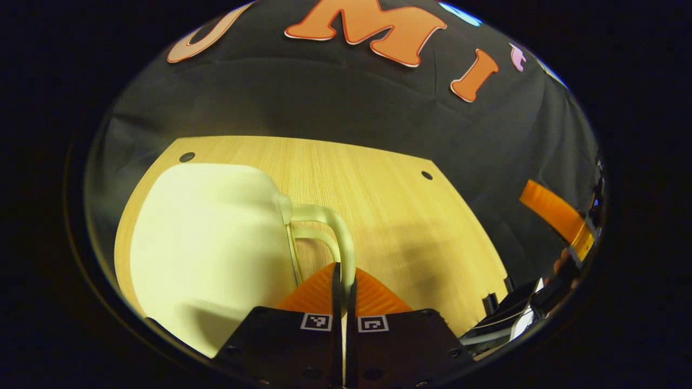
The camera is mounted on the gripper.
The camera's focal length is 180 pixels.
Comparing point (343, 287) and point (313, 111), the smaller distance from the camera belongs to point (343, 287).
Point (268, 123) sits 47.2 cm from the camera.
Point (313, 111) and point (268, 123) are 15.6 cm apart.
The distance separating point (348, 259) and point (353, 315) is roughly 5.7 cm.
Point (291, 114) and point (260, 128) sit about 12.0 cm from each other.
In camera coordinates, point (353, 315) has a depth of 7.6 cm.
